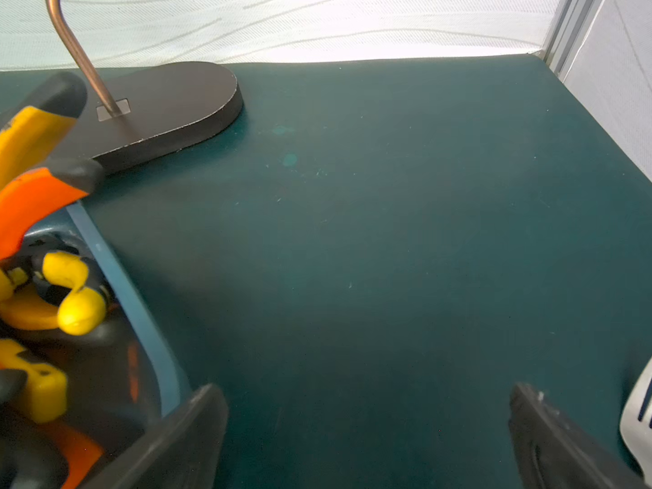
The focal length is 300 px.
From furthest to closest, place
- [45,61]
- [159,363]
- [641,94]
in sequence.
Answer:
[45,61], [641,94], [159,363]

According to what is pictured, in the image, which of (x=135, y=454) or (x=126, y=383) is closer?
(x=135, y=454)

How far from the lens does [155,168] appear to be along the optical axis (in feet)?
0.94

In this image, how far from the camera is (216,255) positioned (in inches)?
8.81

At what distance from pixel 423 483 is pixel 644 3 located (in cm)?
46.3

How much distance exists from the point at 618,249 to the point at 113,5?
22.25 inches

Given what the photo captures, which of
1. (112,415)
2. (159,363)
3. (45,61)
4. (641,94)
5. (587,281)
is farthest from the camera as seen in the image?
(45,61)

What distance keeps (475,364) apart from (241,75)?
1.290 feet

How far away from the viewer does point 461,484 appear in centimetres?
13.6

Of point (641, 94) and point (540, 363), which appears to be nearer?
point (540, 363)

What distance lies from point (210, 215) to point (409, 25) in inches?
12.83

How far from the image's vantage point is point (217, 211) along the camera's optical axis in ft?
0.82

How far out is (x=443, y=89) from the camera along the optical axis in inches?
13.69

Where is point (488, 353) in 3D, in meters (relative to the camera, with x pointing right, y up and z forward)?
(0.094, -0.058, 0.168)

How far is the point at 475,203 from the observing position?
0.774 ft

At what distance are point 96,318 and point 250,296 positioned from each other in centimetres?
7.5

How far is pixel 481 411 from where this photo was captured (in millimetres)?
152

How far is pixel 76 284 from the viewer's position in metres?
0.16

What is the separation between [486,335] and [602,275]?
10.0 centimetres

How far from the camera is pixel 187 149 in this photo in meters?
0.30

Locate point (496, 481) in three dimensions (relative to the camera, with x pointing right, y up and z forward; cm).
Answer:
(7.8, -10.1, 13.5)

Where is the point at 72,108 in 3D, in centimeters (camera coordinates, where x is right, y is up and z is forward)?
(-10.7, 5.4, 14.0)

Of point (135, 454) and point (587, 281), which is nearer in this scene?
point (135, 454)
